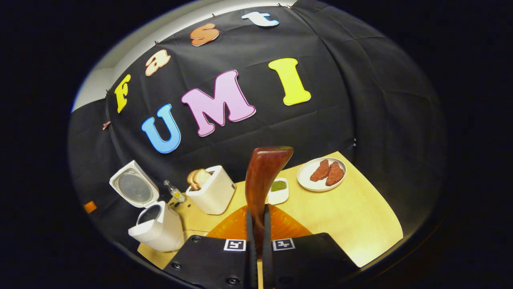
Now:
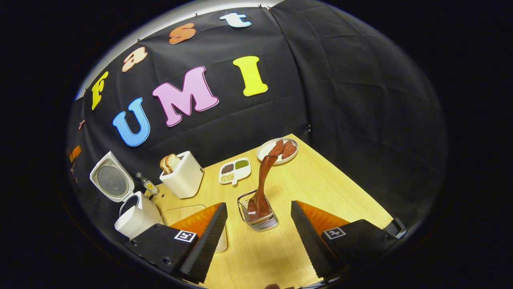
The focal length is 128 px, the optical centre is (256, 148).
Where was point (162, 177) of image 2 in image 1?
[188, 193]
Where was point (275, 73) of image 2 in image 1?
[317, 78]
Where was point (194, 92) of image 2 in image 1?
[227, 100]
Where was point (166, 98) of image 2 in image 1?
[197, 106]
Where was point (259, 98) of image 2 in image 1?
[302, 108]
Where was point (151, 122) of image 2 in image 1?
[182, 130]
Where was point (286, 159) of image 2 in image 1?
[332, 187]
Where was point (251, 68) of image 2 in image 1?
[290, 72]
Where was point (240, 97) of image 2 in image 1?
[280, 106]
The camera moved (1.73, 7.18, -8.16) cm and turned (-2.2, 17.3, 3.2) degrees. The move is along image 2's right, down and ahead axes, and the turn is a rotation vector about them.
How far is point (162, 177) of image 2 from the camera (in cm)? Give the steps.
In image 1: (188, 193)
Lens distortion: too large to triangulate
Depth ≈ 43.5 cm
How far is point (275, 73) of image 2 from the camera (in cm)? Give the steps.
In image 1: (317, 78)
Lens distortion: too large to triangulate
Depth ≈ 68.9 cm
